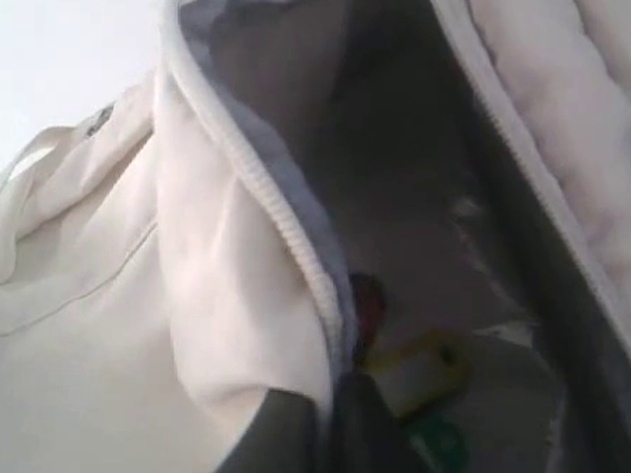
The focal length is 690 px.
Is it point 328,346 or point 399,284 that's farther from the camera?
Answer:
point 399,284
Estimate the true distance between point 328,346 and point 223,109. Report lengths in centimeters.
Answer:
4.3 centimeters
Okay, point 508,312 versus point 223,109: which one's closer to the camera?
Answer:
point 223,109
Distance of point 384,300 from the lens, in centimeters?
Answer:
26.5 centimeters
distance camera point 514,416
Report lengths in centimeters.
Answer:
23.8 centimeters
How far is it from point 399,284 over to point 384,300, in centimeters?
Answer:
0.8 centimeters
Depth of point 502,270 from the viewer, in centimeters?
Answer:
24.8 centimeters
